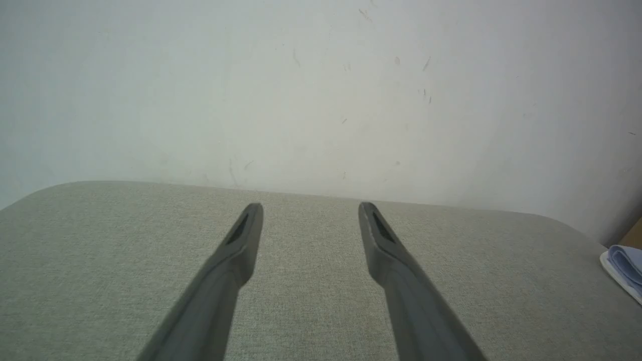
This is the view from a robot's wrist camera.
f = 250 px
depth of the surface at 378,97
52.5 cm
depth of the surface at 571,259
35.5 cm
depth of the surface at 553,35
49.5 cm
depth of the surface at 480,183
66.2 cm
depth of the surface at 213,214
35.2 cm
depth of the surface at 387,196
64.6 cm
